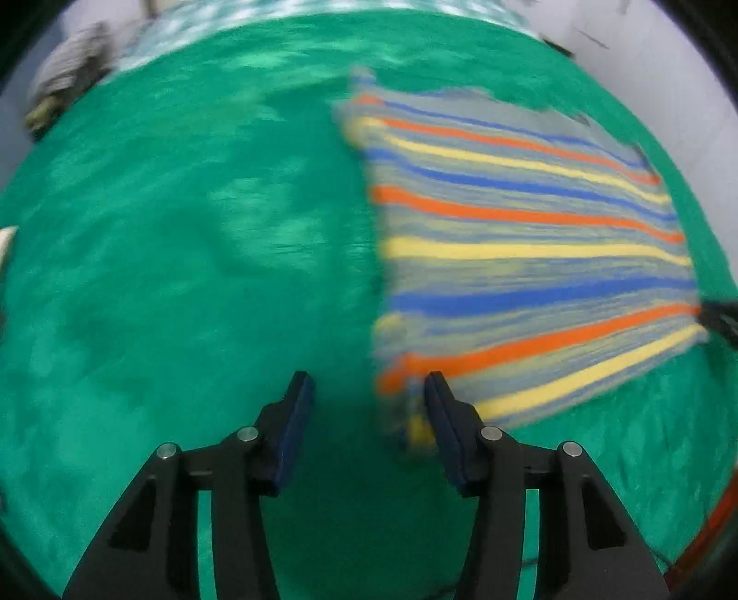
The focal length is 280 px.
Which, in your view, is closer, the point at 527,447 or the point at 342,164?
the point at 527,447

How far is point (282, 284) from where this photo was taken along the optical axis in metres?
0.138

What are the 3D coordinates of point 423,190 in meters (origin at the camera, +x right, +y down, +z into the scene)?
(0.034, -0.065, 0.151)

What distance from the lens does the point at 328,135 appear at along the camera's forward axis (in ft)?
0.589

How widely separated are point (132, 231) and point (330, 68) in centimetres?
25.5

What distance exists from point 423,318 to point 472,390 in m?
0.040

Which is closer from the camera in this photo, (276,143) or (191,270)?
(191,270)

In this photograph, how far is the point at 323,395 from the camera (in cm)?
12.0

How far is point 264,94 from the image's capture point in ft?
0.680

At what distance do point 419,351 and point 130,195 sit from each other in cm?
24.6

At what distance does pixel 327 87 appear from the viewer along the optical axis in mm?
210

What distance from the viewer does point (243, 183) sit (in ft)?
0.530

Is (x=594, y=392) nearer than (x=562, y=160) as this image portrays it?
Yes

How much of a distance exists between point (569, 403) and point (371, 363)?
0.356ft

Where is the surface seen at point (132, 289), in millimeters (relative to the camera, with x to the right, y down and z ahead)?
(-143, -10, 133)

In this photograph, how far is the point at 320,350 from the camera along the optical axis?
128 mm

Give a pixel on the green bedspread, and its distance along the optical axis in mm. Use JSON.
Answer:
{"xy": [185, 277], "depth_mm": 137}

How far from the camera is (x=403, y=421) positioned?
0.380 feet
